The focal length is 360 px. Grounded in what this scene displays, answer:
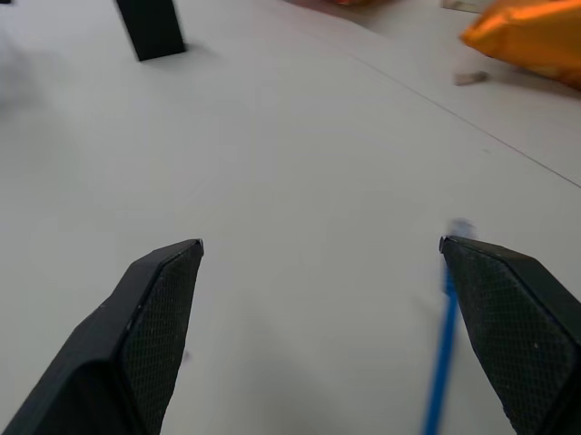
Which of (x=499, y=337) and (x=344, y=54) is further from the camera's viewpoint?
(x=344, y=54)

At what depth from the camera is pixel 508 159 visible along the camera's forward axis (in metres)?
0.227

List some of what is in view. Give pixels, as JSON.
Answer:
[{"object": "cable", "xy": [442, 362]}]

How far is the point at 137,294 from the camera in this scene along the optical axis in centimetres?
6.7

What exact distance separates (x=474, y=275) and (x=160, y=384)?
7.4 cm

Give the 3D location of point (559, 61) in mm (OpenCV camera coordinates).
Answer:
(189, -108, 244)

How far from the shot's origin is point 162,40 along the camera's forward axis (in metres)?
0.313

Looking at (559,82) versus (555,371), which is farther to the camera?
(559,82)

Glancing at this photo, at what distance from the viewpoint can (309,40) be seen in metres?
0.341

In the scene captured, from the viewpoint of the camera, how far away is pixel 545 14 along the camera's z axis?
0.231 meters

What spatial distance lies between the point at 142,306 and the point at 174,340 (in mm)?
17

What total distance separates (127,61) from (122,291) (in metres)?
0.316

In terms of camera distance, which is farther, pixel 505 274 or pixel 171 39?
pixel 171 39

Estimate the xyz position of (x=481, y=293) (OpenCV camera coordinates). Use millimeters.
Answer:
(45, 17, 81)

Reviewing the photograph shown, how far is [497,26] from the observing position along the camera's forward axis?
0.243 meters

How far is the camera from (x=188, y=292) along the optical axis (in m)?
0.089

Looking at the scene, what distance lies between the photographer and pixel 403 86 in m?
0.282

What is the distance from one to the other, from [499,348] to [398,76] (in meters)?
0.264
